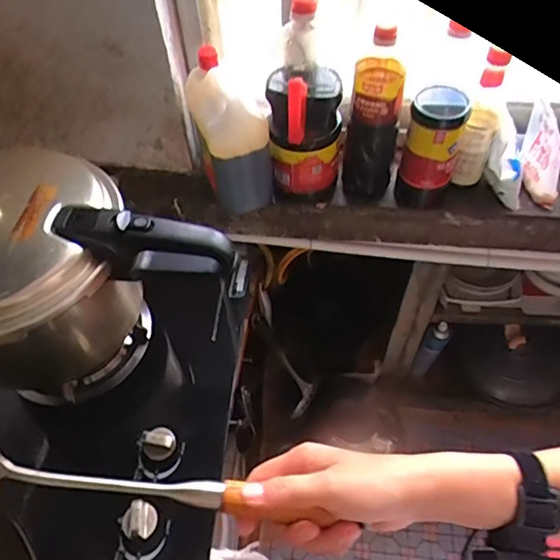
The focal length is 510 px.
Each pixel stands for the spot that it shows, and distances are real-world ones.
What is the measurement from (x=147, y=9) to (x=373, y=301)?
0.773 metres

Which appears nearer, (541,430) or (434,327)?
(434,327)

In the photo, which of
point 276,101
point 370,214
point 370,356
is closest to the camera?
point 276,101

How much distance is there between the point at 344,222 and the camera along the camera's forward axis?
2.767ft

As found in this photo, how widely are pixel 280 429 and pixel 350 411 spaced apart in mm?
198

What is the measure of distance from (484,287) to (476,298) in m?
0.037

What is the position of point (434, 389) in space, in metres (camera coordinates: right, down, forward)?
(0.424, 0.298, 1.402)

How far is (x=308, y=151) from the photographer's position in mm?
736

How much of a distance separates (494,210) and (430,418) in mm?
803

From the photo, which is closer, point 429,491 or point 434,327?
point 429,491

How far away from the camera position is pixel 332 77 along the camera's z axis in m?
0.694

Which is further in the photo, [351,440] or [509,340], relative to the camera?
[351,440]

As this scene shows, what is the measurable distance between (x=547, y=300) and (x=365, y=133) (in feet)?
2.366

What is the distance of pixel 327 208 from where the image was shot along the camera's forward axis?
834 mm

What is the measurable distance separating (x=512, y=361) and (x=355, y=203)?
74.3cm

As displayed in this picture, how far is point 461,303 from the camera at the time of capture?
1174mm

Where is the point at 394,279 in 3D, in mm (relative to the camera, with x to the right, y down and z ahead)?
(247, -1, 1101)

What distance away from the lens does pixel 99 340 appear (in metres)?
0.651

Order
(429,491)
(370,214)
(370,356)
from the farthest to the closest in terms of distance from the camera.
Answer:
(370,356)
(370,214)
(429,491)

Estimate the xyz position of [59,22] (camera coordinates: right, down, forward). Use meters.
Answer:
(-0.296, -0.346, 0.688)

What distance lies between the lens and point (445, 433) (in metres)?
1.441

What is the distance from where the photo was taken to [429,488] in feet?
1.264

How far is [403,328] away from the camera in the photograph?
127.8cm
